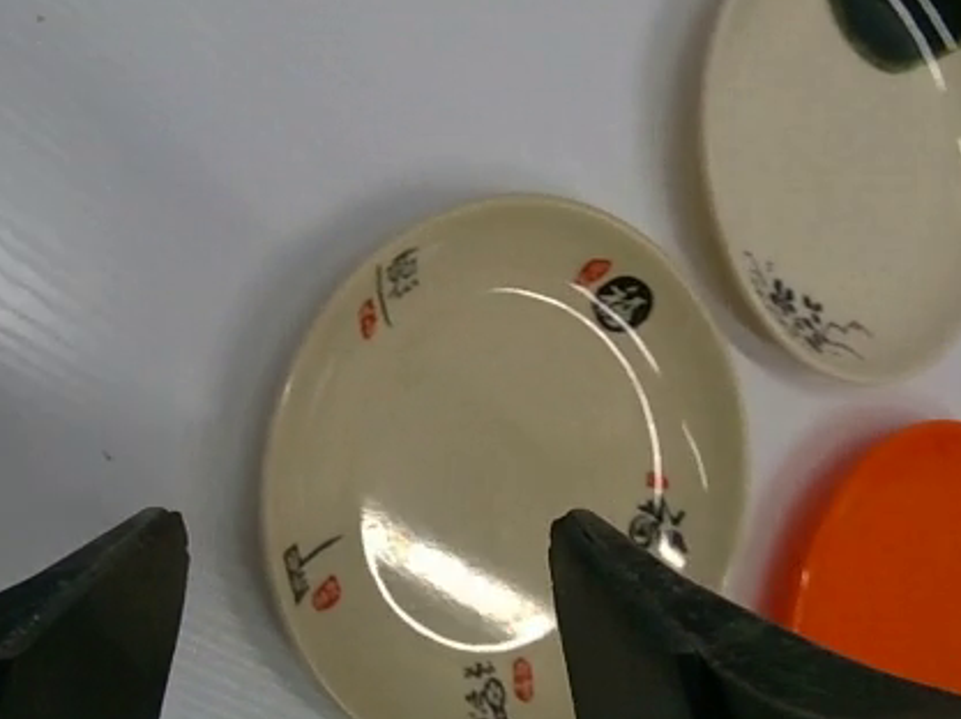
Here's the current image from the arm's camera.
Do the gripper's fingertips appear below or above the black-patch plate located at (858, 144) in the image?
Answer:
below
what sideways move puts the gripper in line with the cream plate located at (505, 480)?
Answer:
right by 0.034 m
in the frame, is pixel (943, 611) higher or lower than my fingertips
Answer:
lower
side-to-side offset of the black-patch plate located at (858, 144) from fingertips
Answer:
right by 0.159 m
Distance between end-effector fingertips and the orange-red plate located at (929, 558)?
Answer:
0.266 m
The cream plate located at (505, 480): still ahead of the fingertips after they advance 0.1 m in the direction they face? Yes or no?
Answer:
no
